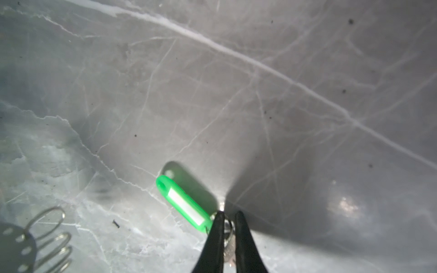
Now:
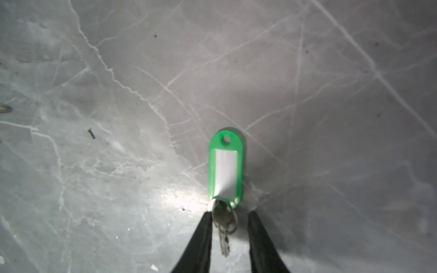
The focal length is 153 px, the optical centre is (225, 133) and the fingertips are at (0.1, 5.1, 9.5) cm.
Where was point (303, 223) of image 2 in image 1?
out of view
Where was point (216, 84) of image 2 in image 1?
[196, 166]
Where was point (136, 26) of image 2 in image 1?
[119, 131]
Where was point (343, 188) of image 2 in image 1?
[354, 246]
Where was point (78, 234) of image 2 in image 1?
out of view
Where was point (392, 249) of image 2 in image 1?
out of view
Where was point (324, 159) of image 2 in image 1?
[323, 219]
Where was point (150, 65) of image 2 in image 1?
[140, 161]
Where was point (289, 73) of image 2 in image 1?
[260, 142]
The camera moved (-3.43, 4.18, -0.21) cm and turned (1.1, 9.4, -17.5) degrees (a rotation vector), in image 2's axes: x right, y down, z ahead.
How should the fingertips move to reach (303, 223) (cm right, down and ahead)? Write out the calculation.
In image 1: out of view, so can't triangulate
Depth: about 9.3 cm
Right of the camera: about 4.7 cm
Down from the camera: about 5.2 cm
From the fingertips = (right, down, depth) - fingertips = (4.7, 5.2, 9.3) - (0.1, 5.1, 9.5) = (4.6, 0.1, -0.2) cm
Is that point where the fingertips would close? maybe
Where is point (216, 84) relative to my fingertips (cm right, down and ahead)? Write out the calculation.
In image 1: (196, 166)
Lens distortion: small
Without the rotation = (196, 166) rotated by (-1.1, -9.4, 17.5) degrees = (159, 156)
Parallax in y = 156 - 84 = 72 px
Pixels from centre = 156 - 133 = 23 px
Depth = (focal length * move down - pixels from centre * move ahead) / parallax = (153 * 4.18 - 23 * (-0.21)) / 72 = (639.54 - (-4.83)) / 72 = 644.37 / 72 = 8.9 cm
Right of the camera: about -0.5 cm
Down from the camera: about -2.6 cm
From the fingertips = (right, down, depth) - fingertips = (-0.5, -2.6, 8.9) - (0.1, 5.1, 9.5) = (-0.6, -7.7, -0.6) cm
Is that point where the fingertips would close? no
